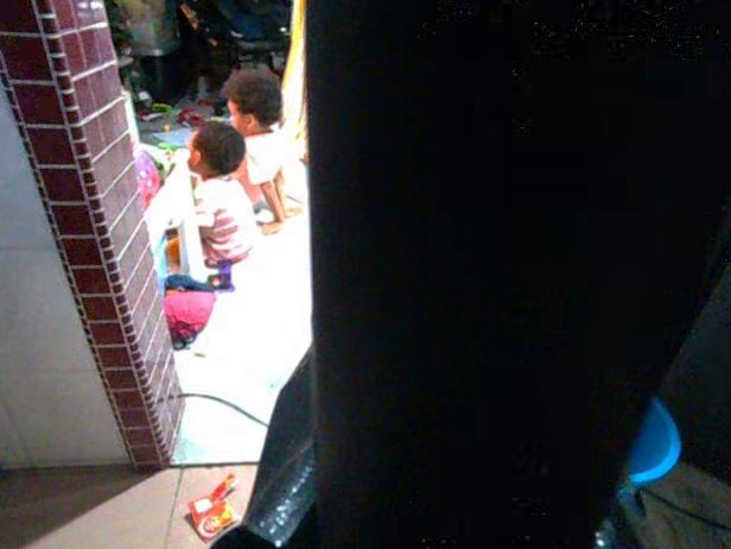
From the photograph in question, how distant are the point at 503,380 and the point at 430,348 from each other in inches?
0.42

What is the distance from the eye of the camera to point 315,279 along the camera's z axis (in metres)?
0.07

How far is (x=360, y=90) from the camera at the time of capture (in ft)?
0.18

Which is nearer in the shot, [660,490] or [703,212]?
[703,212]

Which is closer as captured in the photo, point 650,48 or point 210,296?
point 650,48

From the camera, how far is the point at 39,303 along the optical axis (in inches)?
26.65

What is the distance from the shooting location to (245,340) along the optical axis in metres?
1.18

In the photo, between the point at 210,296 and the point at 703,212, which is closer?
the point at 703,212

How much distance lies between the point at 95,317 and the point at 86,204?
0.603 ft

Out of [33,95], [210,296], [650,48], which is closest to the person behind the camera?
[650,48]

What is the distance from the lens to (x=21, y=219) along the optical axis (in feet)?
1.97

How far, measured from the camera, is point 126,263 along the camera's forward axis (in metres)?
0.70

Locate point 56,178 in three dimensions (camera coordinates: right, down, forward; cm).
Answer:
(-37.3, -11.5, 57.2)

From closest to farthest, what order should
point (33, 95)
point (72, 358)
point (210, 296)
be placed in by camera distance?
point (33, 95) → point (72, 358) → point (210, 296)

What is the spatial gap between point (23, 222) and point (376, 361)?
69.7 centimetres

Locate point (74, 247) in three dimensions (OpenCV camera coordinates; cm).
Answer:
(-38.3, -3.5, 62.6)

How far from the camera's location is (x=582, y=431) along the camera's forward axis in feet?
0.22

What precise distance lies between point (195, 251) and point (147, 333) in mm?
535

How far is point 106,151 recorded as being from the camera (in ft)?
2.04

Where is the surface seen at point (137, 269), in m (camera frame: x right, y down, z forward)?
(-0.352, -0.008, 0.736)

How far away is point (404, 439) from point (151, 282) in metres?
0.82

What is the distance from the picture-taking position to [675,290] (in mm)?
58
